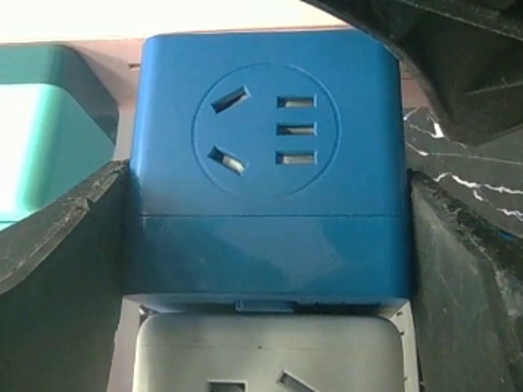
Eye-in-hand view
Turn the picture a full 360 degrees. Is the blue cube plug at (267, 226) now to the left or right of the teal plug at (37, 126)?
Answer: right
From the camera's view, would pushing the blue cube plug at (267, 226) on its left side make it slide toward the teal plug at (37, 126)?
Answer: no
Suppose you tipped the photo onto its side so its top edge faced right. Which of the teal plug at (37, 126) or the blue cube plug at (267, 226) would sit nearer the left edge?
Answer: the blue cube plug
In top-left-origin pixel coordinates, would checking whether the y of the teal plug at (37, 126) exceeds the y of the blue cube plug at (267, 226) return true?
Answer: no
